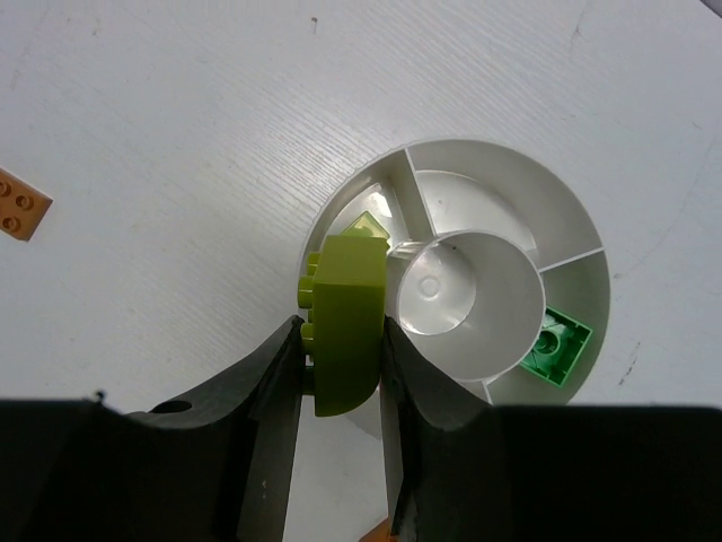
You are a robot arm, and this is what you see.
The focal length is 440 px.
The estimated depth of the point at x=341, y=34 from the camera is 29cm.
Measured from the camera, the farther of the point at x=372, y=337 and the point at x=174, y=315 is the point at x=174, y=315.
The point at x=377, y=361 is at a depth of 13cm.
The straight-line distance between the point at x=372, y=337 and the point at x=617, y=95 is 28cm.
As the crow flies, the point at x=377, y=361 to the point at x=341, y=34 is 24cm.
